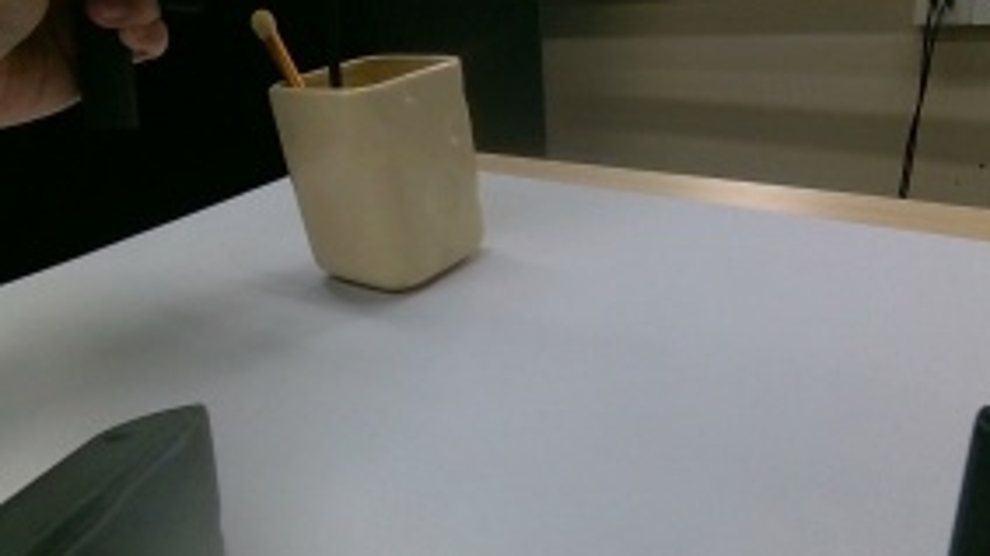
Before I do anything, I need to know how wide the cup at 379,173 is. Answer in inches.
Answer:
3.9 in
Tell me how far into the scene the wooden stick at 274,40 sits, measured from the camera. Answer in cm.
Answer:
39.9 cm
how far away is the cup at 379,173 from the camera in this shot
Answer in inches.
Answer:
15.0 in
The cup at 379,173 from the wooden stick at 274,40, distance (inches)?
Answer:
3.8 in
